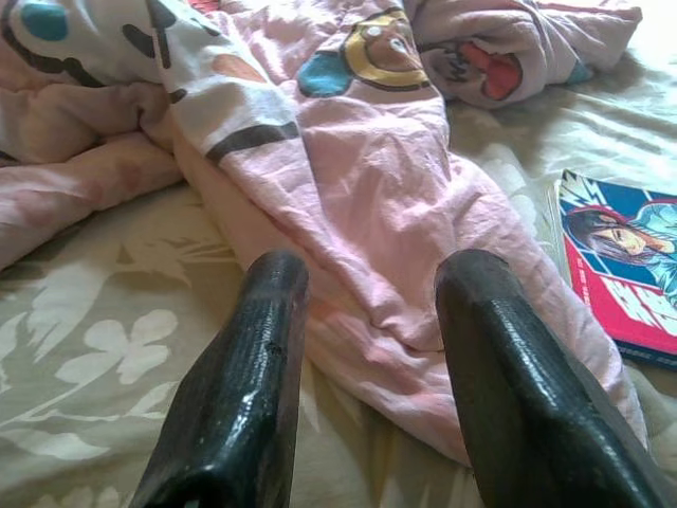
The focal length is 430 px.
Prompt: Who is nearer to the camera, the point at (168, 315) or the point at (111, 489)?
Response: the point at (111, 489)

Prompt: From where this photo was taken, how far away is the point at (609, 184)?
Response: about 29.9 centimeters

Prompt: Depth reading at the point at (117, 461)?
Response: about 17.7 centimeters

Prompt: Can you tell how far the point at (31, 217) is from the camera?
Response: about 21.9 centimeters

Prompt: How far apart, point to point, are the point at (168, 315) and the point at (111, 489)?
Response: about 7.8 centimeters

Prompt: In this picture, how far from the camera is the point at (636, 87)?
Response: about 41.8 centimeters

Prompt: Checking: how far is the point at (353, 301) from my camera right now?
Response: about 19.2 centimeters

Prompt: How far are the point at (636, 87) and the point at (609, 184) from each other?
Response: about 19.7 centimeters

